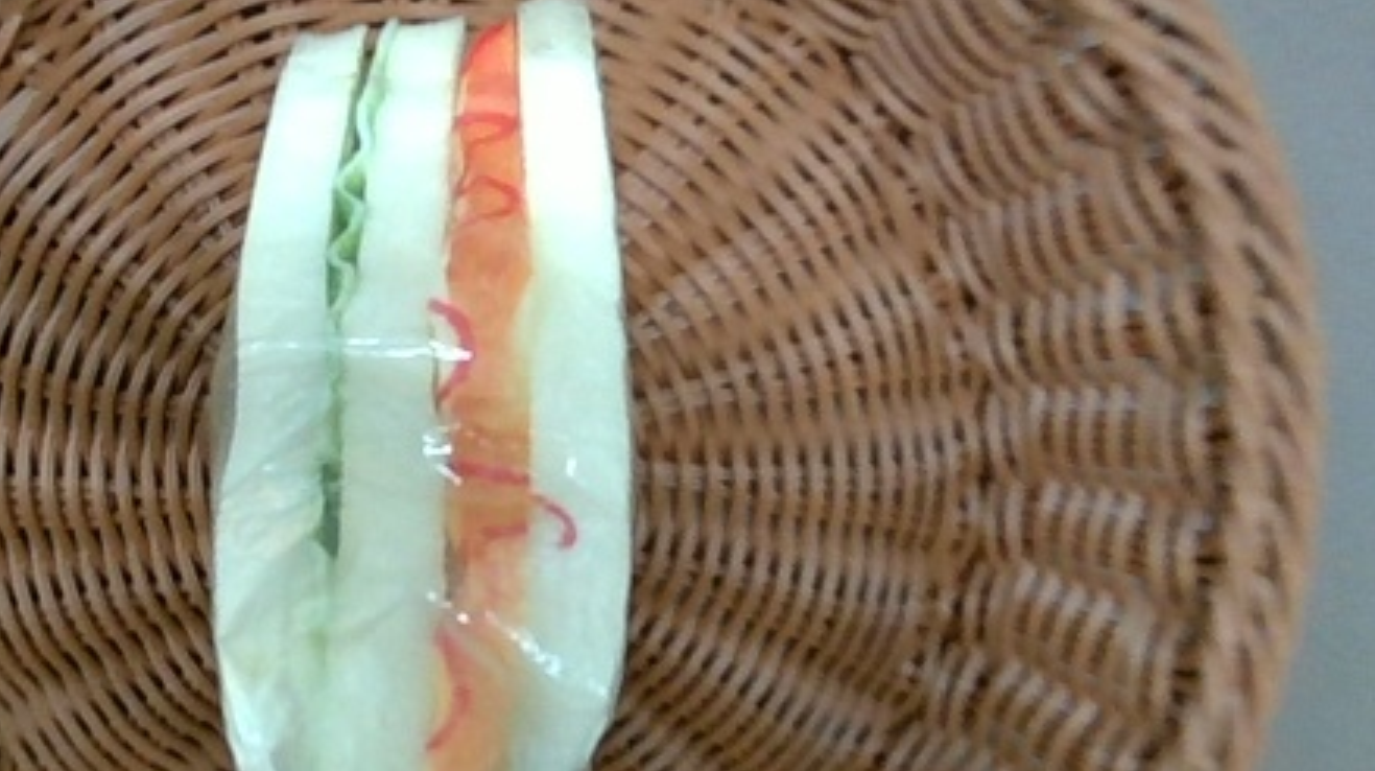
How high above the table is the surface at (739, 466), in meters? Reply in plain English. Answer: Relative to the table, the height of the surface at (739, 466) is 0.015 m.
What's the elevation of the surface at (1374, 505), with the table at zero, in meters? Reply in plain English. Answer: Relative to the table, the height of the surface at (1374, 505) is 0.000 m.
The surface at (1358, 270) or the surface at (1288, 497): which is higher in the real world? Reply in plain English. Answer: The one that's higher is the surface at (1288, 497).
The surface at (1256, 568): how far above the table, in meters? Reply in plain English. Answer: Relative to the table, the height of the surface at (1256, 568) is 0.058 m.
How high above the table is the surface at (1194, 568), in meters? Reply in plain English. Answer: The surface at (1194, 568) is 0.053 m above the table.
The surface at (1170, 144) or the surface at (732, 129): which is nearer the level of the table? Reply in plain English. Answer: The one that's lower is the surface at (732, 129).
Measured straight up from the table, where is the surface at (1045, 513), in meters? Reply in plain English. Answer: The surface at (1045, 513) is 0.027 m above the table.
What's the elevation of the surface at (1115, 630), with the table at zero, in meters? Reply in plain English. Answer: Relative to the table, the height of the surface at (1115, 630) is 0.043 m.
